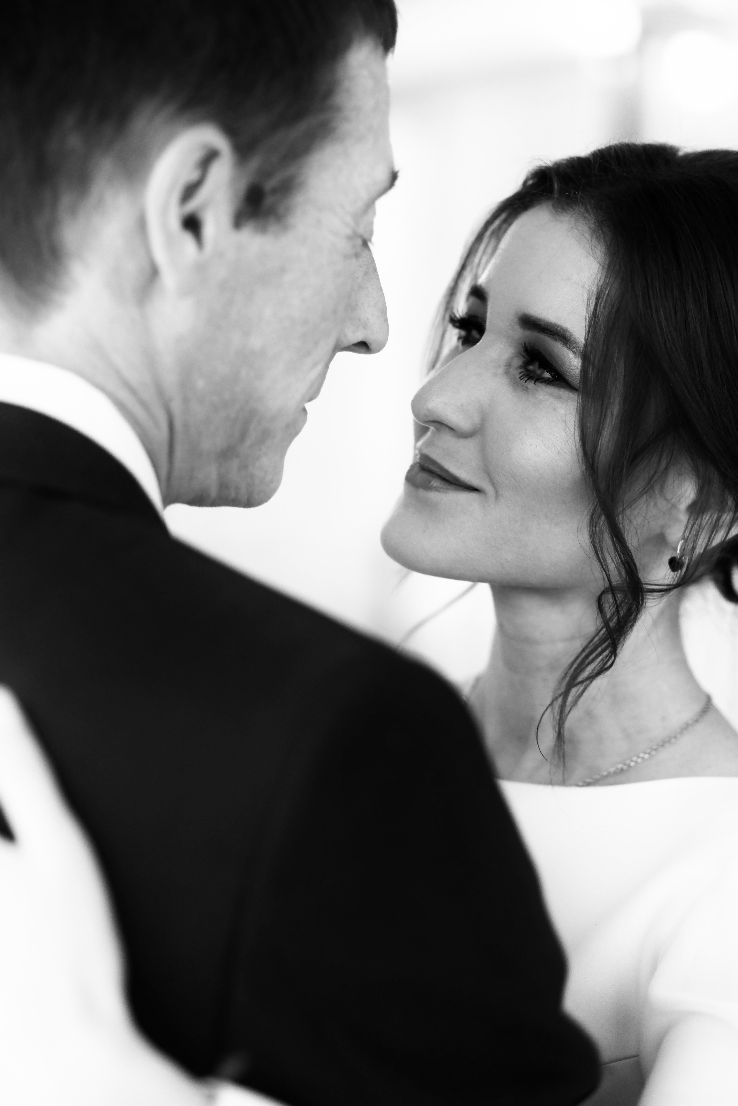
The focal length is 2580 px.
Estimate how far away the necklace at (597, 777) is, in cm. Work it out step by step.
Edges: (465, 697), (707, 714)
Physical size ≈ 12.3 cm
Size in pixels = √((707 - 465)² + (714 - 697)²) = 243 px
Distance = focal length · physical size / size in pixels = 2580 · 12.3 / 243 = 130.6 cm
